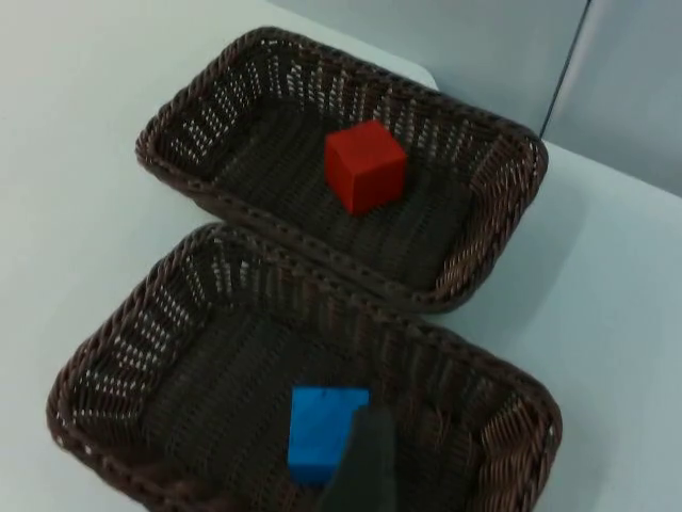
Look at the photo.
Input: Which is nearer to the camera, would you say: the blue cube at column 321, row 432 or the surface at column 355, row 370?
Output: The blue cube at column 321, row 432.
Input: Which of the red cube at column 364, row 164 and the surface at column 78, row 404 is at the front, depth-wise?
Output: The surface at column 78, row 404.
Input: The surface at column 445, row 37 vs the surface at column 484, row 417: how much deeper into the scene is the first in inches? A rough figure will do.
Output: 6 in.
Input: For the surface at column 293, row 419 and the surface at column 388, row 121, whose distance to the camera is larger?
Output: The surface at column 388, row 121.
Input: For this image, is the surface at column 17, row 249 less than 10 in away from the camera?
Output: Nope.
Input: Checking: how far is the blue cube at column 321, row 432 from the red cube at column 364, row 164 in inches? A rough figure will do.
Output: 8 in.
